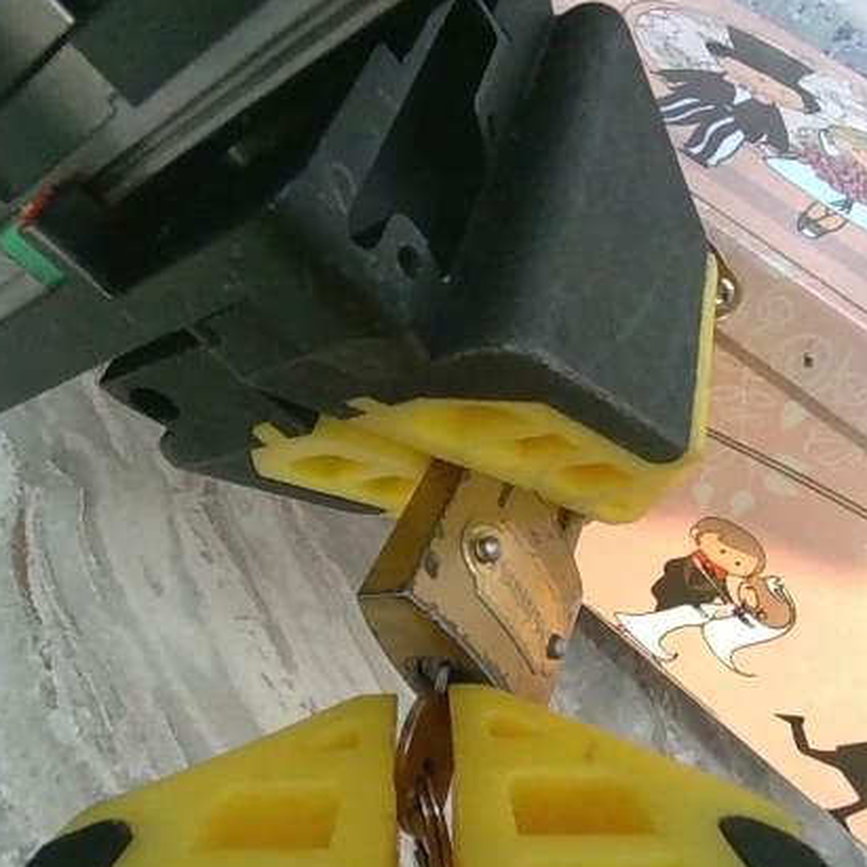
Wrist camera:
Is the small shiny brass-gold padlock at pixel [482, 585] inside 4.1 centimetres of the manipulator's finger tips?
yes
